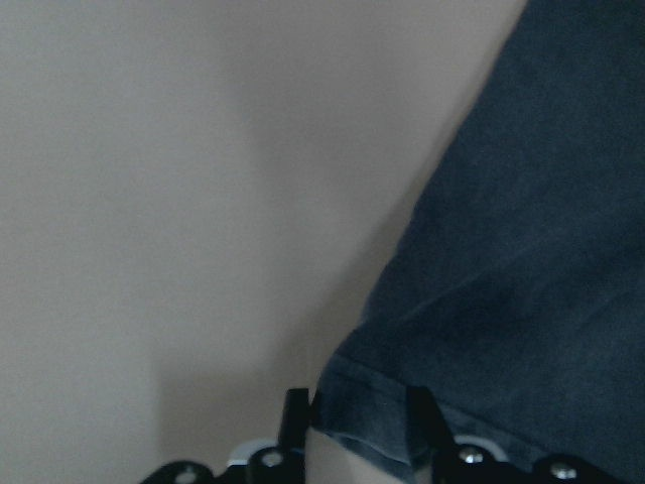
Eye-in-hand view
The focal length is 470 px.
How far is the spot at [349, 377] from where the picture was taken?
(A) 15.9 cm (B) 25.0 cm
(A) 15.9 cm
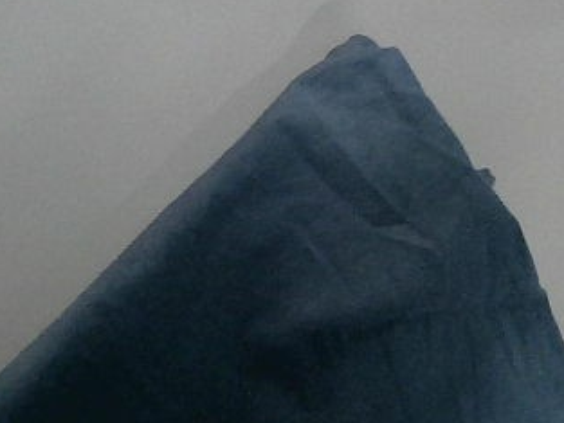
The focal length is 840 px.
How far is the spot at [38, 288] from where the picture was taken?
(A) 26.6 cm (B) 15.9 cm (C) 75.0 cm (D) 44.7 cm
(A) 26.6 cm
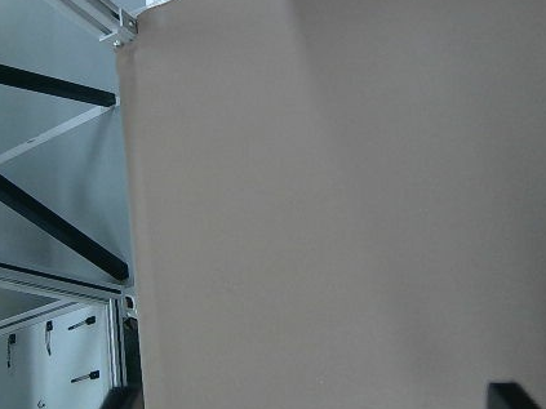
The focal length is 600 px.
How far is the spot at [376, 324] from where the picture was taken?
(A) 23.8 cm (B) 45.7 cm (C) 12.4 cm (D) 6.5 cm
(B) 45.7 cm
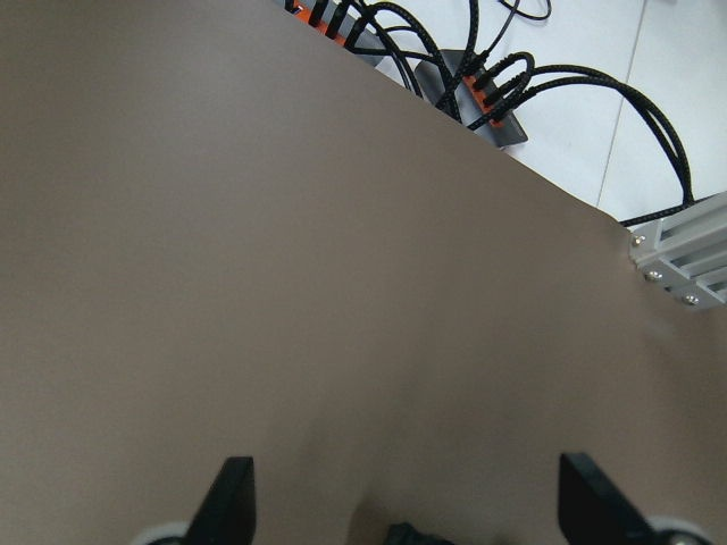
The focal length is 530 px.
How far is the spot at [532, 340] from where the picture was taken?
(A) 70.0 cm (B) 20.7 cm (C) 31.1 cm (D) 46.7 cm
(C) 31.1 cm
